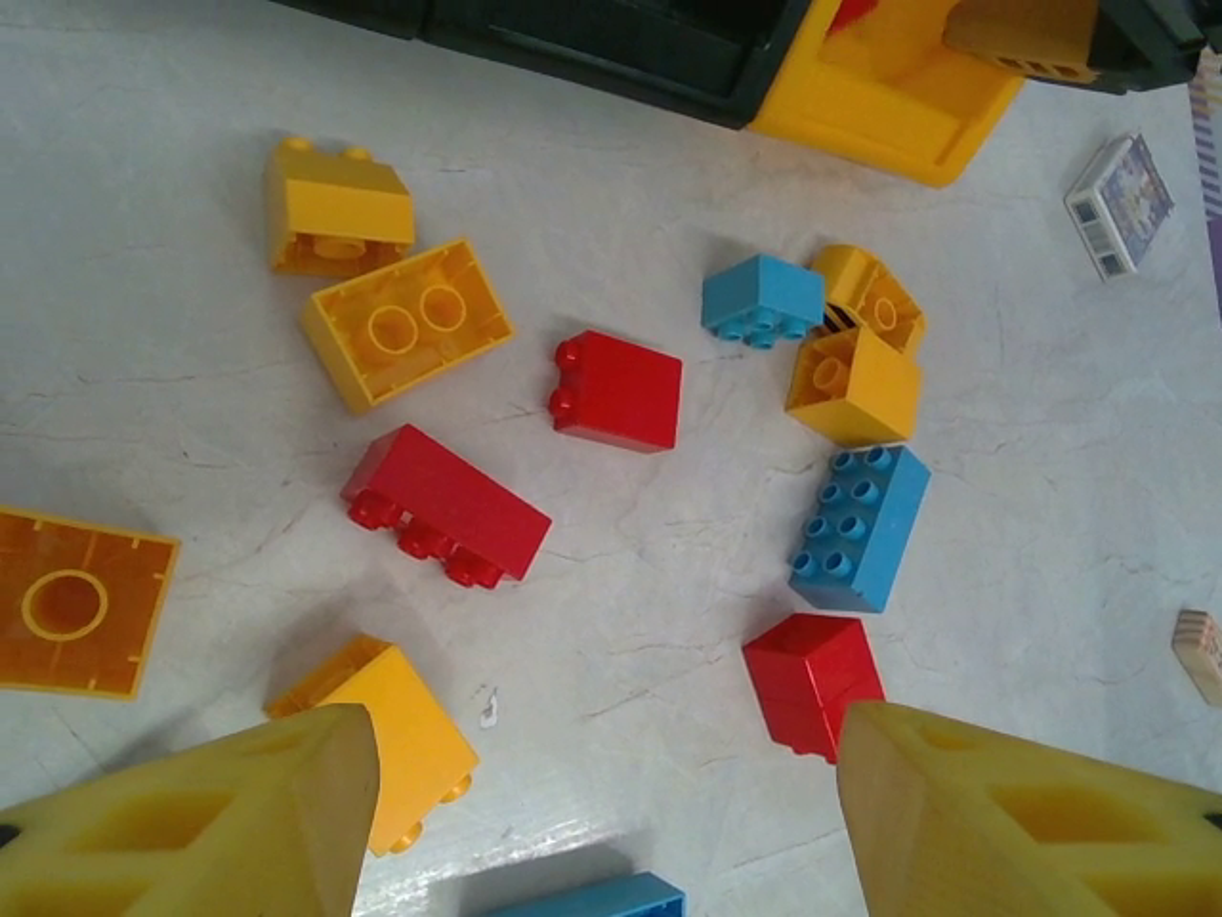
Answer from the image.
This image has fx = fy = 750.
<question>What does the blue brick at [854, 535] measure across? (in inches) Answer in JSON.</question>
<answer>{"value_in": 1.4}</answer>
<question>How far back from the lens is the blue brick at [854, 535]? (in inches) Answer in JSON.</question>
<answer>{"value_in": 10.9}</answer>
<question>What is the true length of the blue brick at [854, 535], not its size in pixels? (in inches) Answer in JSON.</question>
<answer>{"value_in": 2.5}</answer>
